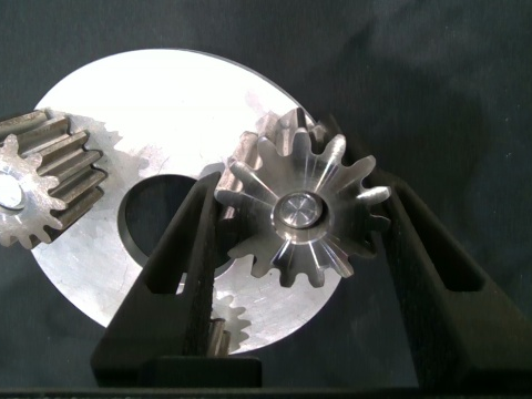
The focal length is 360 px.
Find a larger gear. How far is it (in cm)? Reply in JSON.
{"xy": [303, 211], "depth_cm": 9.9}
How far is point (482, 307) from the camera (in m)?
0.072
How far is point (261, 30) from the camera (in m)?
0.116
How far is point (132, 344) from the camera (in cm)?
6.7
